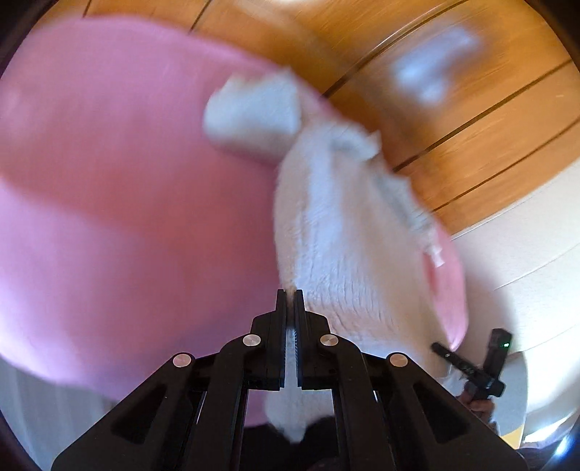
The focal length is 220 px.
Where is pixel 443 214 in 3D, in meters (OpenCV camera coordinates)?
(0.793, -0.145, 0.959)

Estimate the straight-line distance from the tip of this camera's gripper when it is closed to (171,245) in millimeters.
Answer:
100

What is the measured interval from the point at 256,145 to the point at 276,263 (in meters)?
0.149

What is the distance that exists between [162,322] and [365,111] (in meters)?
0.681

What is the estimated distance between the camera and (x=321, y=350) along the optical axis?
72 mm

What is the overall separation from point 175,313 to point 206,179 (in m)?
0.128

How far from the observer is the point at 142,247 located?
0.139 m

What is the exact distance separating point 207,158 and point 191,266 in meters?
0.117

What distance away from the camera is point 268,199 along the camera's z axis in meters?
0.242

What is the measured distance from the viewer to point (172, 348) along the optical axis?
125 millimetres

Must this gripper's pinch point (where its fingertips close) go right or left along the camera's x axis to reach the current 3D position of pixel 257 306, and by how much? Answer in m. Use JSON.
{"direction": "left", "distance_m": 0.028}

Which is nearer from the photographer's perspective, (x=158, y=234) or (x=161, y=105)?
(x=158, y=234)

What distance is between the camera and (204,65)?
265 mm

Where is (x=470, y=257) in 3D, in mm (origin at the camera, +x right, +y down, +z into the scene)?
(1059, 87, 996)

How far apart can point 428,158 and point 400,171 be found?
12.7 cm

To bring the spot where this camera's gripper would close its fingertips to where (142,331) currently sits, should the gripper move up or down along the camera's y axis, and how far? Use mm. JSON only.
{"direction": "down", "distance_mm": 24}

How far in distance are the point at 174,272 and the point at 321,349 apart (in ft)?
0.411

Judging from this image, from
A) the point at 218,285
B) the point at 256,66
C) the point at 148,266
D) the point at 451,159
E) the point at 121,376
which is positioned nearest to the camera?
the point at 121,376

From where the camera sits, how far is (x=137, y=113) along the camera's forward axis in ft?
0.555

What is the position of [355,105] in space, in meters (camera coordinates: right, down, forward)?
(0.185, -0.390, 0.533)

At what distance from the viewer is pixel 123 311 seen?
0.370 feet

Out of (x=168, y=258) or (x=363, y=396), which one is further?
(x=168, y=258)

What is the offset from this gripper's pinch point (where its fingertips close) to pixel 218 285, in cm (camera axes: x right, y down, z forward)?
(-5.7, 0.0, 3.8)

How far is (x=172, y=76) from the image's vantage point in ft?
0.707

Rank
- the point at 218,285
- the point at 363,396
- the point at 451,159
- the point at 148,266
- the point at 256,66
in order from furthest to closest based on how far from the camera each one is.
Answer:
the point at 451,159
the point at 256,66
the point at 218,285
the point at 148,266
the point at 363,396

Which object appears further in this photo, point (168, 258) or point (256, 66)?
point (256, 66)

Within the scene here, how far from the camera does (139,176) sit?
0.506 ft
